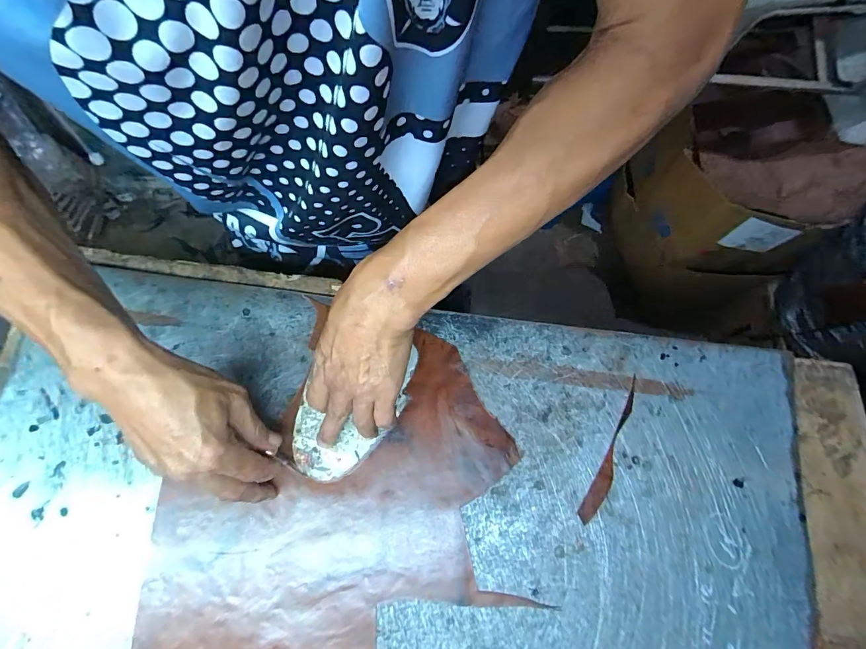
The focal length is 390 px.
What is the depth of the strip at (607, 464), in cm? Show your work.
Opposite edges: (636, 379), (579, 519)
True size ≈ 14.5 cm
Size in pixels = √((636 - 579)² + (519 - 379)²) = 151 px
Depth = focal length × true size / size in pixels = 390 × 14.5 / 151 = 37.5 cm
